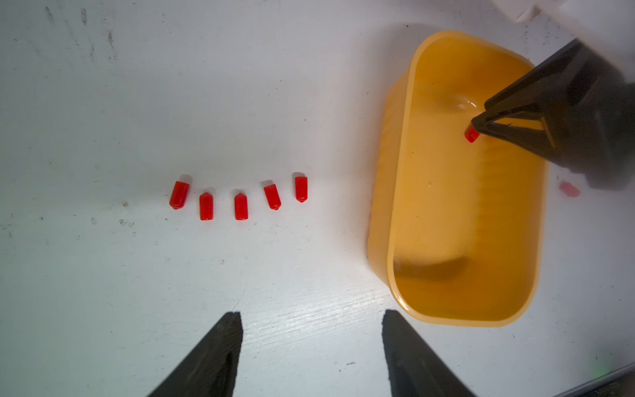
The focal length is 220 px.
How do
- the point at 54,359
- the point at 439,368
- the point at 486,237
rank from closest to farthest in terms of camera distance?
the point at 439,368, the point at 54,359, the point at 486,237

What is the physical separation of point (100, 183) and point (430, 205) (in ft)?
1.094

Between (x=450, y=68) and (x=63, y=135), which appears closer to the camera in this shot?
(x=63, y=135)

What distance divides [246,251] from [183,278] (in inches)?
2.38

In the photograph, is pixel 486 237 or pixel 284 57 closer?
pixel 284 57

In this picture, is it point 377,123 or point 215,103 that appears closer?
point 215,103

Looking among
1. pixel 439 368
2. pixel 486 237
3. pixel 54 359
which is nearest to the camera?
pixel 439 368

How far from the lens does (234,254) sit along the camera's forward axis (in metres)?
0.218

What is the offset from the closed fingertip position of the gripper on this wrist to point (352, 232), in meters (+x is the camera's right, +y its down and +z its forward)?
(0.041, -0.013, 0.148)

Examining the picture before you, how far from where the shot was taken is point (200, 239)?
212 millimetres

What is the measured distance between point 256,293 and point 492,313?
0.229 metres

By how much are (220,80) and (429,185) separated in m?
0.250

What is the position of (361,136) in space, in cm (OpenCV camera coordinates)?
(5.3, -6.2, 24.8)

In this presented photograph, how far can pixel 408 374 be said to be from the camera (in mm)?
72

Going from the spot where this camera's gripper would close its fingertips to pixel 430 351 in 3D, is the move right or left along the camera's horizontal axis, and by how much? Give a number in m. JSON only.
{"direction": "right", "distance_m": 0.037}

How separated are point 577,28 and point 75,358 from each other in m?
0.407

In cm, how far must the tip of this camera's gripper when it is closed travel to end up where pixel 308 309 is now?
14.9

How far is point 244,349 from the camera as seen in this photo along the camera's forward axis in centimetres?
21.7

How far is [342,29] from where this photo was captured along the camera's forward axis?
0.247 m

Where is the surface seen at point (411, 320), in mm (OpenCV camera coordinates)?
(113, 134, 255)

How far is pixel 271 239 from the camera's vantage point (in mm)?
225

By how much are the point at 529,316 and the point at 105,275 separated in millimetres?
486

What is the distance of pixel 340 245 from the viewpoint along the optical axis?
0.788 feet

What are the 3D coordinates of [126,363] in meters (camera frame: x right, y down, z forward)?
(-0.167, 0.139, 0.197)

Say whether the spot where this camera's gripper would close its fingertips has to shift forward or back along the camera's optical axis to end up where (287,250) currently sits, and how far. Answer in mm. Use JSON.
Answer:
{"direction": "forward", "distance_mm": 133}

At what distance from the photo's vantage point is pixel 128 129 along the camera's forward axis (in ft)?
0.661

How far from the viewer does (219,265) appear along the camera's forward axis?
0.704 ft
